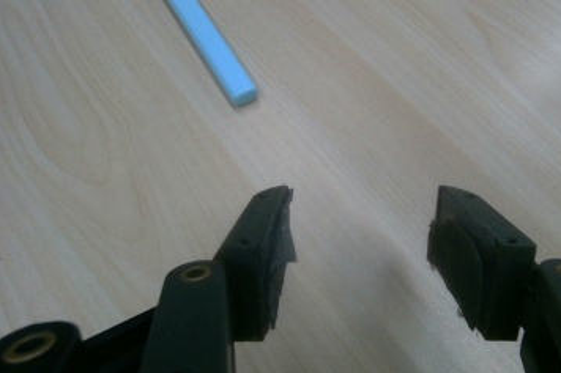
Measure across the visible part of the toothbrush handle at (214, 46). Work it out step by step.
Real span ≈ 1.5 cm
Opposite edges: (201, 55), (226, 39)
Apparent span = √((226 - 201)² + (55 - 39)²) = 30 px
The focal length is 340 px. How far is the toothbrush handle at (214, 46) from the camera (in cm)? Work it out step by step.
Distance from the camera = focal length × real span / apparent span = 340 × 1.5 / 30 = 17.0 cm
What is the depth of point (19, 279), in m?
0.126
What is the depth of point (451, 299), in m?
0.130
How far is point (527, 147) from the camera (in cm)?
15.6
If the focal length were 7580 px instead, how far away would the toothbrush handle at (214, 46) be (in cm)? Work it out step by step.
Distance from the camera = focal length × real span / apparent span = 7580 × 1.5 / 30 = 379.0 cm
